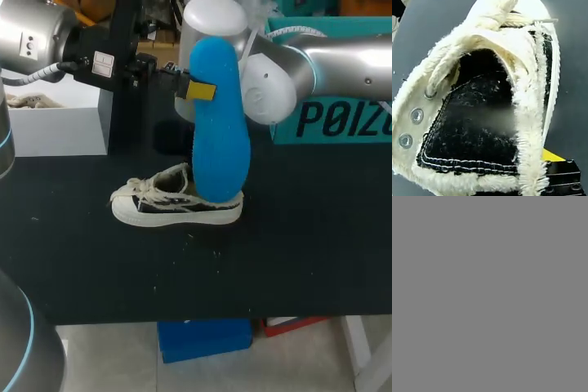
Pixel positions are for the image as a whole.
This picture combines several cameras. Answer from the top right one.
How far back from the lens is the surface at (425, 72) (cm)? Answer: Approximately 8.4 centimeters.
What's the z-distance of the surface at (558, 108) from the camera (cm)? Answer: Its depth is about 14.0 centimeters.
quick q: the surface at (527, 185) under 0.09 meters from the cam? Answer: Yes.
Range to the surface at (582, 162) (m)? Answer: The camera is 0.128 meters from the surface at (582, 162).
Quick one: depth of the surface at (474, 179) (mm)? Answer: I'd estimate 71 millimeters.
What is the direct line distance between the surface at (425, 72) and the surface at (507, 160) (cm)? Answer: Estimated: 6.8 centimeters.
